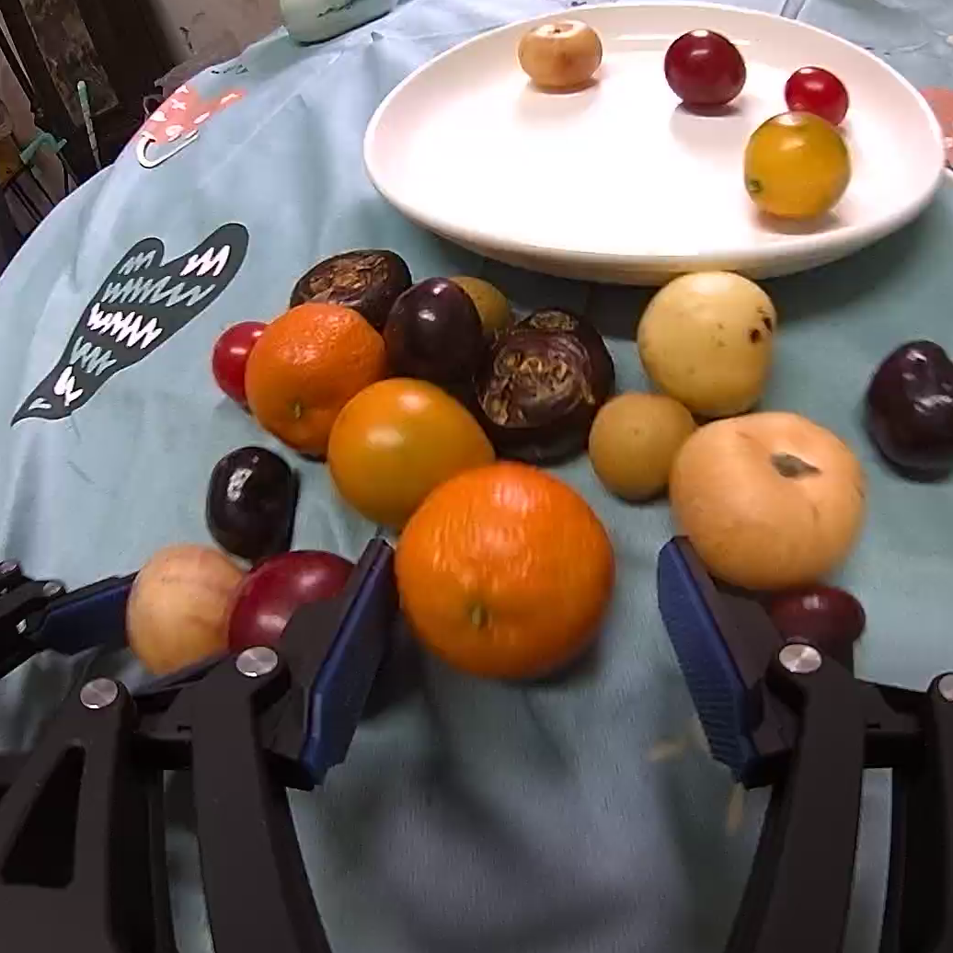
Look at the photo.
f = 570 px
Q: What's the grasp width for the orange near x=502, y=563 (meters)? Answer in a sentence.
A: A gripper closing on the orange near x=502, y=563 needs an opening of about 0.044m.
Q: Who's farther from the camera here, the tan fruit near x=768, y=493 or the white oval plate? Answer in a sentence.
A: Depth comparison of the tan fruit near x=768, y=493 and the white oval plate: the farther is the white oval plate.
